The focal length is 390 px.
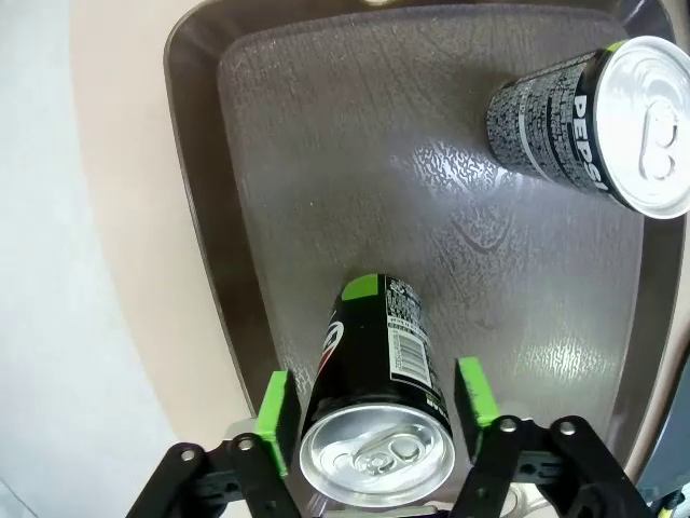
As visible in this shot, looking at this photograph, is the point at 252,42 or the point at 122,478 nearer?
the point at 252,42

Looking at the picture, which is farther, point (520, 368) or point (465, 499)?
point (520, 368)

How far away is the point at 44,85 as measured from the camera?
19.4 cm

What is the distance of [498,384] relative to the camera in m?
0.242

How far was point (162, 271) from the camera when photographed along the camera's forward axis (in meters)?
0.232

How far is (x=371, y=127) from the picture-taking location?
193 mm

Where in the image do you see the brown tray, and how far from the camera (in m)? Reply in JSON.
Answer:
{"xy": [431, 216], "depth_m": 0.206}

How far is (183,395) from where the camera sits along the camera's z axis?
0.267 metres

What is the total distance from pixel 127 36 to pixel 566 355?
0.350 metres

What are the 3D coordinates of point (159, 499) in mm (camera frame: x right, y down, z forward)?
(-45, 57, 76)

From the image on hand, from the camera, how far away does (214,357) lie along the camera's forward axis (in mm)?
251

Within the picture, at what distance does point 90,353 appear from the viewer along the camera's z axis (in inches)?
10.43

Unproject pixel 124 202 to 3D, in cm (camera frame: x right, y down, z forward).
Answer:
(-13.9, -3.9, 21.8)

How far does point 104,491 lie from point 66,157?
1.277 ft

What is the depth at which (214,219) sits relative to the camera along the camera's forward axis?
196 millimetres

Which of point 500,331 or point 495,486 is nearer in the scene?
point 495,486

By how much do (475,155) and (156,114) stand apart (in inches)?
7.15

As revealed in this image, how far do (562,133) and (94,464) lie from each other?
488 mm

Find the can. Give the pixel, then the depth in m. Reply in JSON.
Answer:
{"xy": [377, 362], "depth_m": 0.129}
